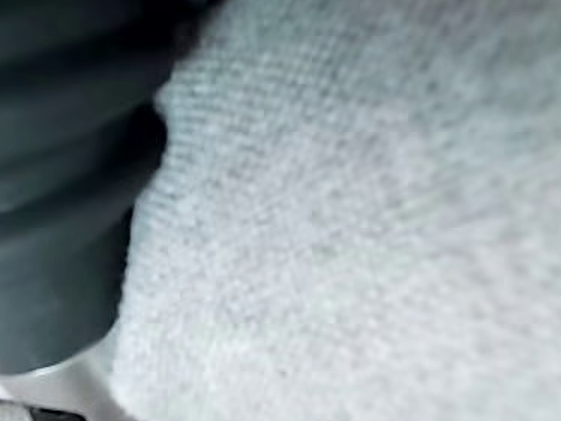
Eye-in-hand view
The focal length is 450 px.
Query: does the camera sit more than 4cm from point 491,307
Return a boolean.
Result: True
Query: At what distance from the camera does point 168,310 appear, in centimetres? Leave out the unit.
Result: 7.0
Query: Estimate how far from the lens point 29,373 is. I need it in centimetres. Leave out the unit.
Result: 7.3
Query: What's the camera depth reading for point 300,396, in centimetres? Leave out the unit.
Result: 6.9
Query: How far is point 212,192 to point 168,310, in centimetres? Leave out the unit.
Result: 2.1
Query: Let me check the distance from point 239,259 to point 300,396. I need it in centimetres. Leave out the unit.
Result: 2.3
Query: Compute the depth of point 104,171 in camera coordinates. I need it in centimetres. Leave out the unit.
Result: 5.7
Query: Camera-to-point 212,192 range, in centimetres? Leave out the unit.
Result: 6.5
